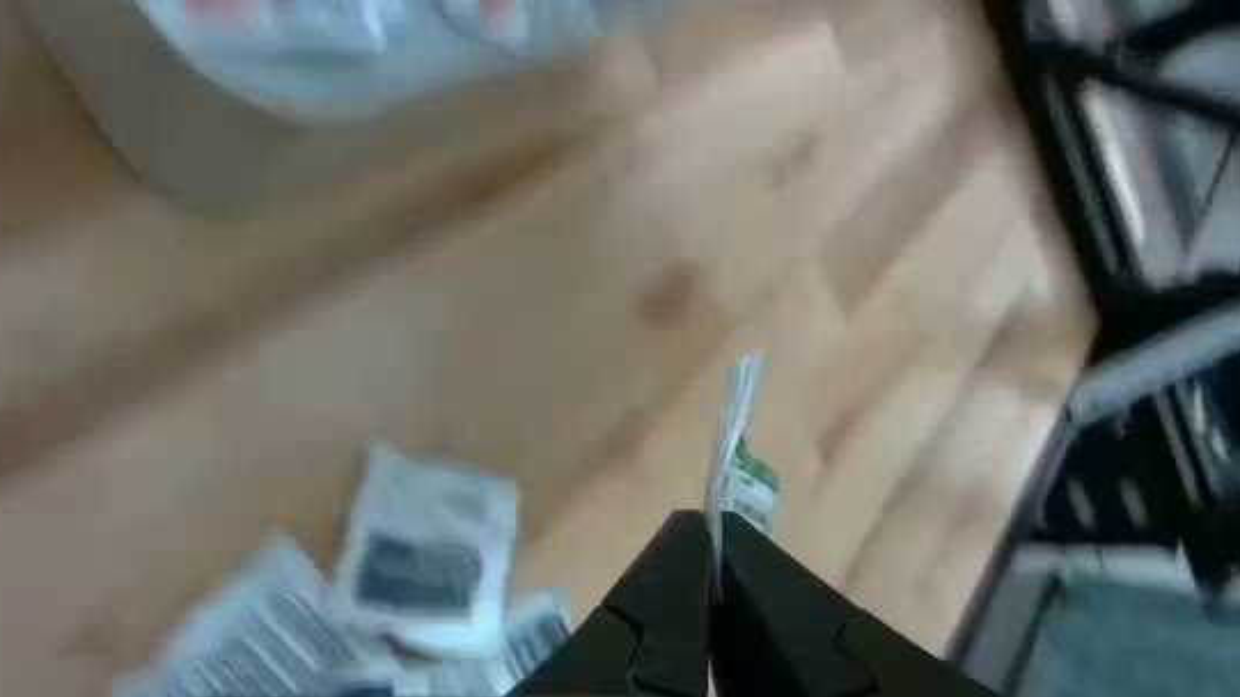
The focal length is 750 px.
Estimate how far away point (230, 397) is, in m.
0.193
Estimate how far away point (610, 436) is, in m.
0.272
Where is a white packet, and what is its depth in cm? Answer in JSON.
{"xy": [420, 594], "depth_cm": 21.6}
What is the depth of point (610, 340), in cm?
27.6
